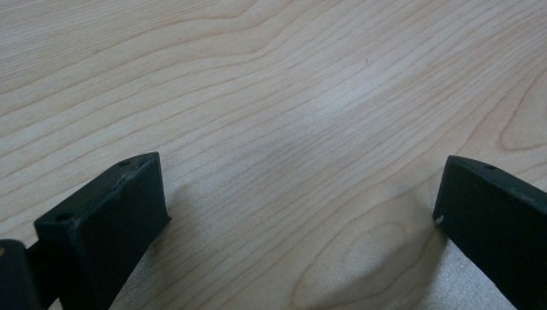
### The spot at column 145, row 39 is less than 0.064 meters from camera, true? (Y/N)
N.

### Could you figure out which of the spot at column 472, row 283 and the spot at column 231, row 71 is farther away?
The spot at column 231, row 71.

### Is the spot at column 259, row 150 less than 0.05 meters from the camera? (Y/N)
N.

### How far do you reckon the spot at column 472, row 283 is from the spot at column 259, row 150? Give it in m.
0.082 meters.

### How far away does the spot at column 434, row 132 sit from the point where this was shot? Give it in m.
0.110 meters.

